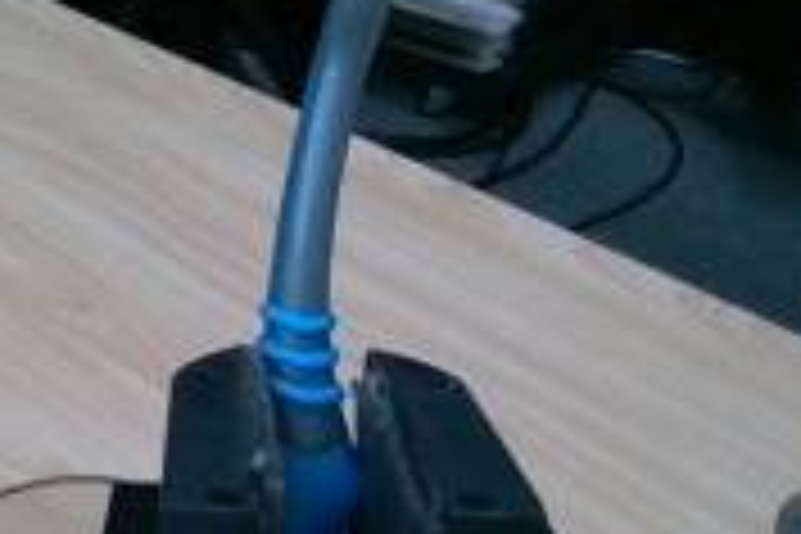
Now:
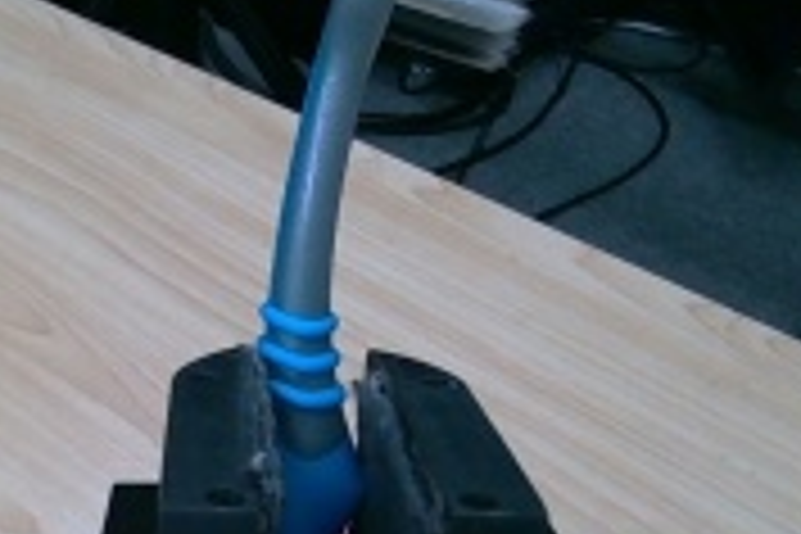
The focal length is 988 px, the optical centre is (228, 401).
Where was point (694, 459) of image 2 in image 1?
[678, 428]
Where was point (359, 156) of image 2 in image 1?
[373, 157]
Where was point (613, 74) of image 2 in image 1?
[628, 101]
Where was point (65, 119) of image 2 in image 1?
[103, 122]
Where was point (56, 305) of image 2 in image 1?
[94, 286]
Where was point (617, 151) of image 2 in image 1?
[631, 175]
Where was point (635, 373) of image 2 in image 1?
[626, 353]
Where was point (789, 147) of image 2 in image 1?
out of view
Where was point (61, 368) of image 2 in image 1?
[98, 341]
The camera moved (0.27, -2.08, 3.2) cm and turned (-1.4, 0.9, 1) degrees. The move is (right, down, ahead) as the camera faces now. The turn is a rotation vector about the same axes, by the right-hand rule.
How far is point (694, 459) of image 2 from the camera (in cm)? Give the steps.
In image 1: (678, 428)
Lens distortion: small
Without the rotation = (678, 428) rotated by (1.4, -0.9, -1) degrees = (659, 396)
Disparity in y = 396 - 459 = -63 px
Pixels from centre = 396 - 401 = -5 px
Depth = (focal length * move down - pixels from centre * move ahead) / disparity = (988 * (-2.08) - (-5) * 3.2) / (-63) = (-2055.04 - (-16)) / (-63) = -2039.04 / (-63) = 32.4 cm
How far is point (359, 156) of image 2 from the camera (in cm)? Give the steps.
In image 1: (373, 157)
Lens distortion: small
Without the rotation = (373, 157) rotated by (1.4, -0.9, -1) degrees = (354, 129)
Disparity in y = 129 - 156 = -27 px
Pixels from centre = 129 - 401 = -272 px
Depth = (focal length * move down - pixels from centre * move ahead) / disparity = (988 * (-2.08) - (-272) * 3.2) / (-27) = (-2055.04 - (-870.4)) / (-27) = -1184.64 / (-27) = 43.9 cm
